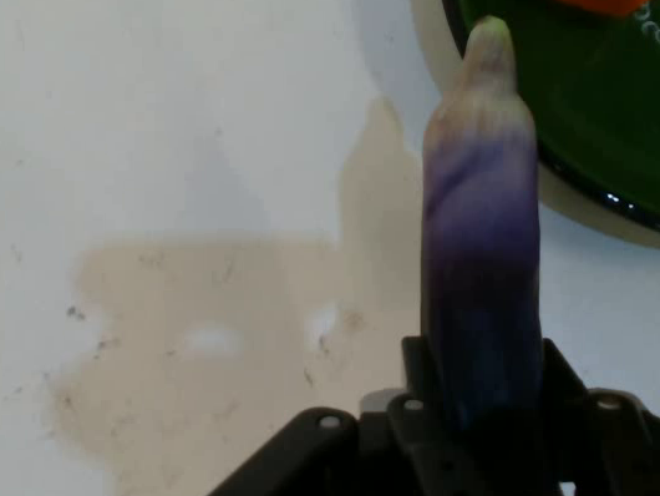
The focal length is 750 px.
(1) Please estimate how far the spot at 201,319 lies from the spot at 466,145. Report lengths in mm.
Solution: 147 mm.
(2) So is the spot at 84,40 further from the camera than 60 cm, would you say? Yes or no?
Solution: No.
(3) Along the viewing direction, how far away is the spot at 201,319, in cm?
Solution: 27.3 cm.
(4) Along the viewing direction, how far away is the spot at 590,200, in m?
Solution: 0.267 m.
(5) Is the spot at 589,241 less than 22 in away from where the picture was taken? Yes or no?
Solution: Yes.
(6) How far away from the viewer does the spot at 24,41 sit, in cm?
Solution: 29.0 cm.
